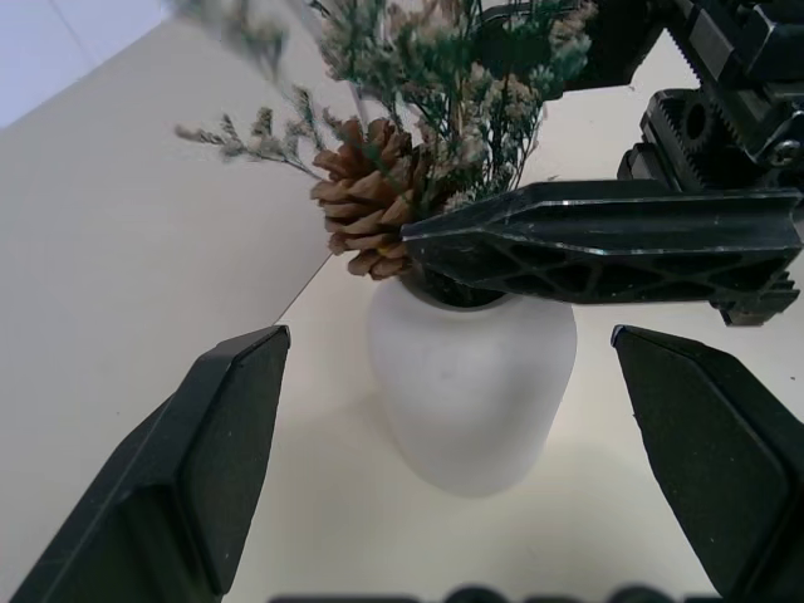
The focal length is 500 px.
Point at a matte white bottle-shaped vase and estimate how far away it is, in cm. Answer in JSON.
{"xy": [472, 380], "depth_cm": 16.6}
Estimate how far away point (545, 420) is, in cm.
20.3
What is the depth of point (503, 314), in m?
0.16
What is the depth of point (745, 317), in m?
0.11
